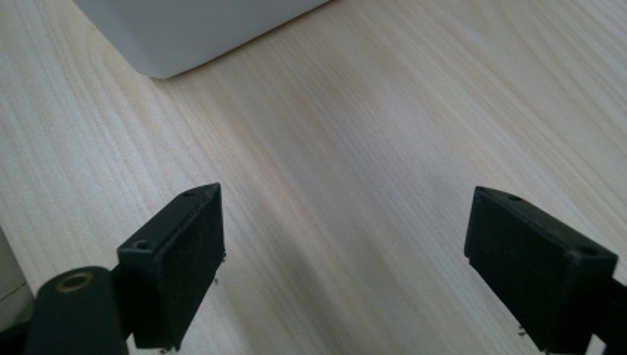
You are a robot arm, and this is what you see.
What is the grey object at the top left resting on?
The grey object is resting on a light wood-grain surface.
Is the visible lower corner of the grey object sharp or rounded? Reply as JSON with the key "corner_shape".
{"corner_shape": "rounded"}
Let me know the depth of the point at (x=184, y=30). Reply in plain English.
By my estimate, the point at (x=184, y=30) is 12.4 centimetres from the camera.
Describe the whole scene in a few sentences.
The camera looks down on a pale surface with a wood-grain pattern. Part of a smooth grey object with a rounded corner enters from the top left, and two black gripper fingers stand apart at the bottom left and right. Nothing is held between the fingers.
